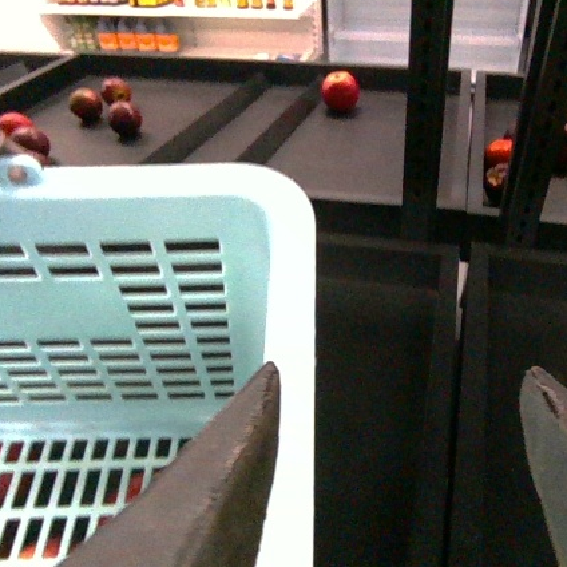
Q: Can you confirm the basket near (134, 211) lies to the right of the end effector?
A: No.
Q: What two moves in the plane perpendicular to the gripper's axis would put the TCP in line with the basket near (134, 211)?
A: You'd move 108 millimetres left and 27 millimetres down.
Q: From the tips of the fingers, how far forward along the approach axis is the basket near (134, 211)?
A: Close to 137 millimetres.
